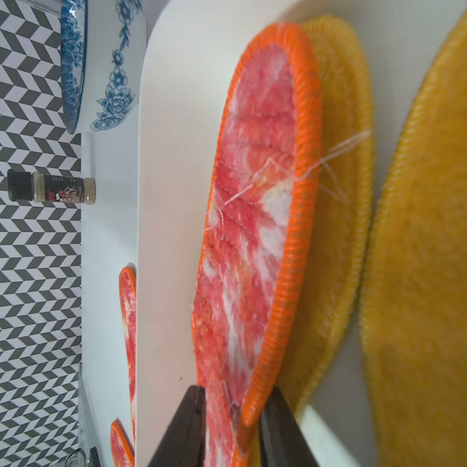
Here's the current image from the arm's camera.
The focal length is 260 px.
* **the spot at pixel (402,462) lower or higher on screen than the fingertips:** Lower
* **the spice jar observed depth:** 35 centimetres
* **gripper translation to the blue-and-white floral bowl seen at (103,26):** Left 6 centimetres; up 13 centimetres; forward 12 centimetres
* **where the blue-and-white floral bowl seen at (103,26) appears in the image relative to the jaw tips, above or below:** Above
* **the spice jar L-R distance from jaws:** Left 24 centimetres
